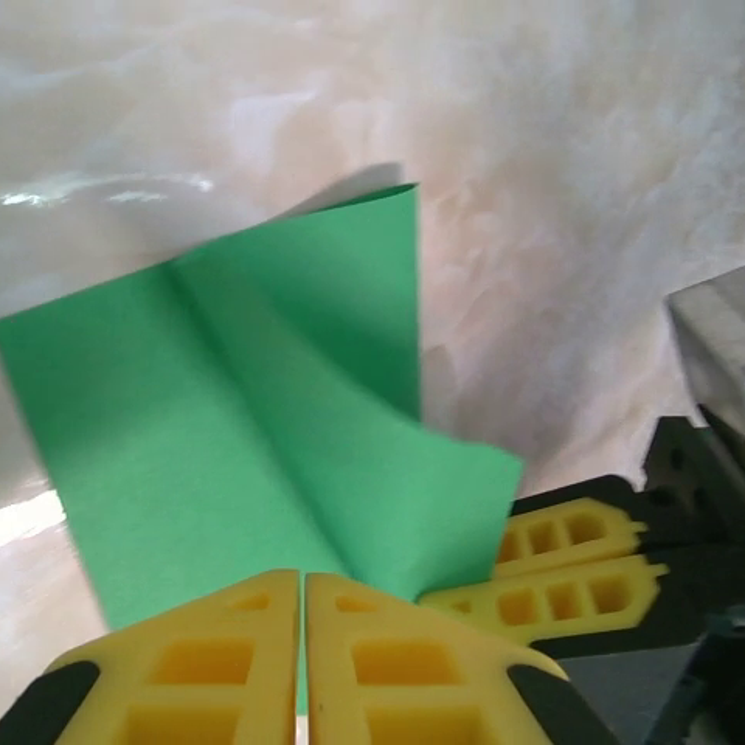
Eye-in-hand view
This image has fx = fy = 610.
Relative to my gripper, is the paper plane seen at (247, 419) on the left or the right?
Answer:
left
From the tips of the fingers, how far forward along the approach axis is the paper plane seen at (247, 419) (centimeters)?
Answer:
4.4 cm
